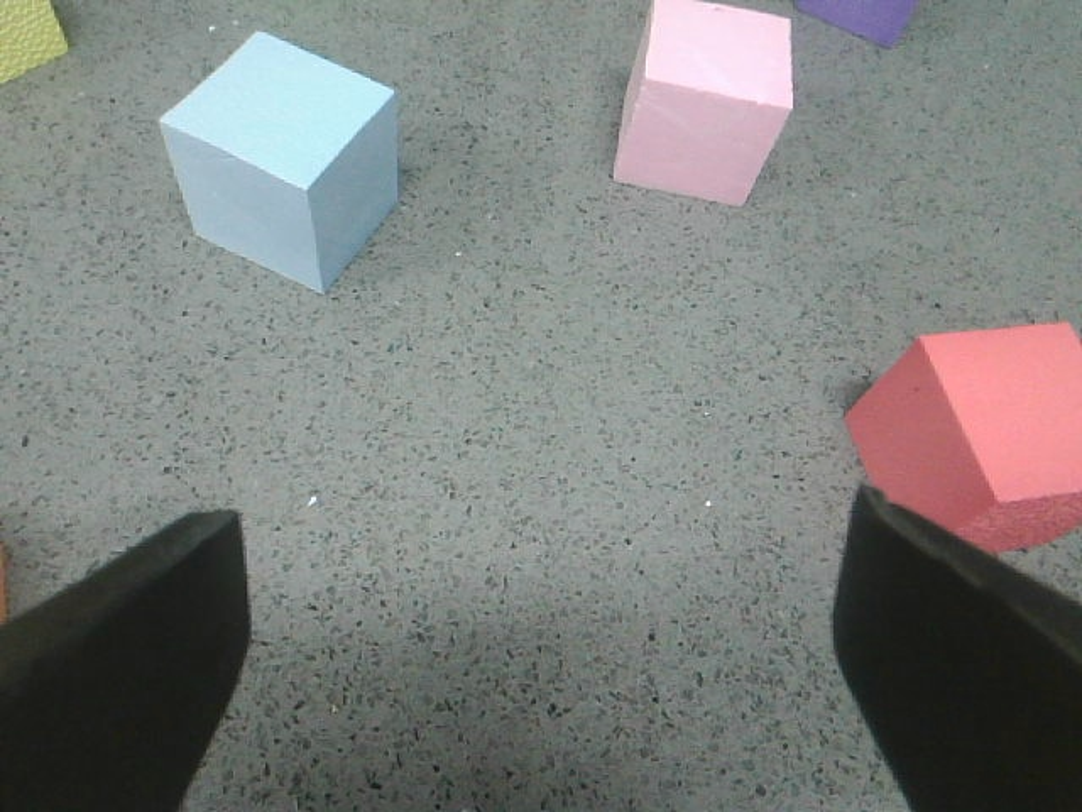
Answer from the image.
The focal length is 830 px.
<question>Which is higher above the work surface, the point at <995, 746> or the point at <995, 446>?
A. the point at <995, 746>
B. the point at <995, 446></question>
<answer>A</answer>
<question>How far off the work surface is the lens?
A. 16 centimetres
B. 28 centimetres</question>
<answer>B</answer>
